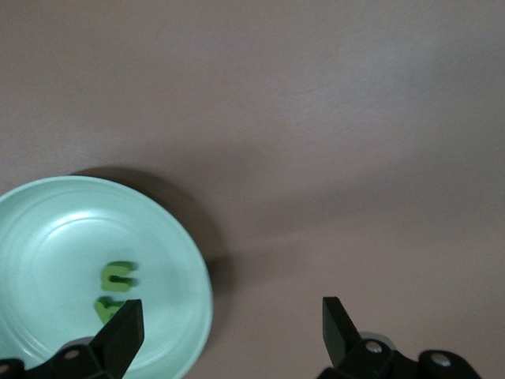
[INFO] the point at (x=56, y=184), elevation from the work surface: 2.3 centimeters
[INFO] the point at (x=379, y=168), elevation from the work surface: 0.0 centimeters
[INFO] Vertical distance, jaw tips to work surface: 9.7 centimeters
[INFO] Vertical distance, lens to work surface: 24.8 centimeters
